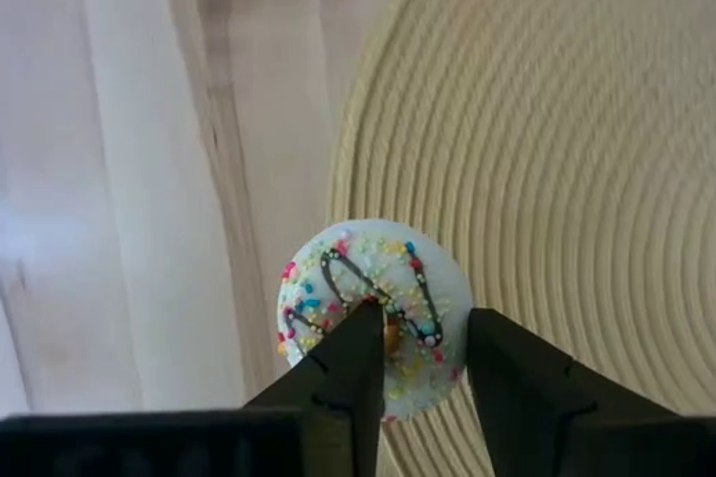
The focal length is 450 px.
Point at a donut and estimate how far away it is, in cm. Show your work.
Position in the image: (372, 260)
Edges: (291, 260), (463, 363)
Size in pixels = √((463 − 291)² + (363 − 260)²) = 200 px
Real size ≈ 4.5 cm
Distance from the camera = focal length × real size / size in pixels = 450 × 4.5 / 200 = 10.1 cm
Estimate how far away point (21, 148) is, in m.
0.172
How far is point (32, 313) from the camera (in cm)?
17.8
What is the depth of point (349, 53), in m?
0.152
